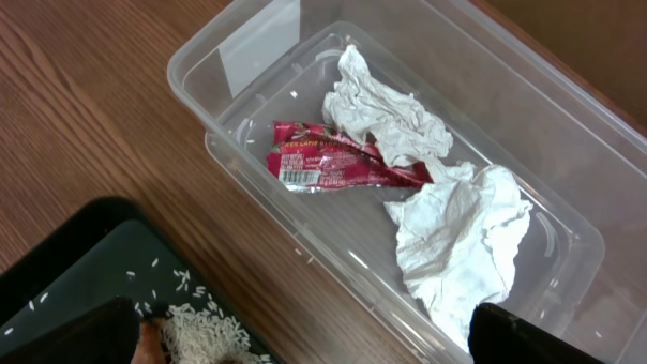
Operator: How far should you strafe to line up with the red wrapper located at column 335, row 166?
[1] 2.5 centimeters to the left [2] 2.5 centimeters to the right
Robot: [2] 2.5 centimeters to the right
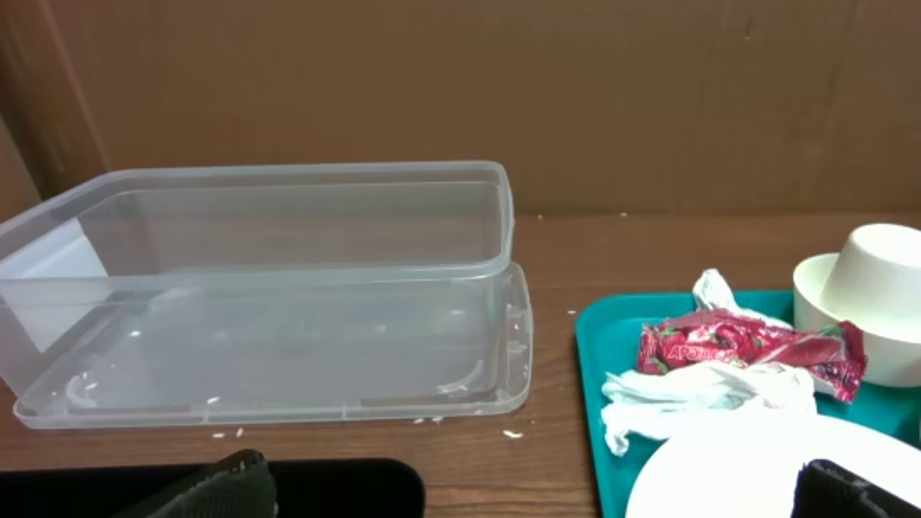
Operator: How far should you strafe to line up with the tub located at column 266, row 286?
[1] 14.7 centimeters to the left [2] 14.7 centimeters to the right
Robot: [1] 14.7 centimeters to the left
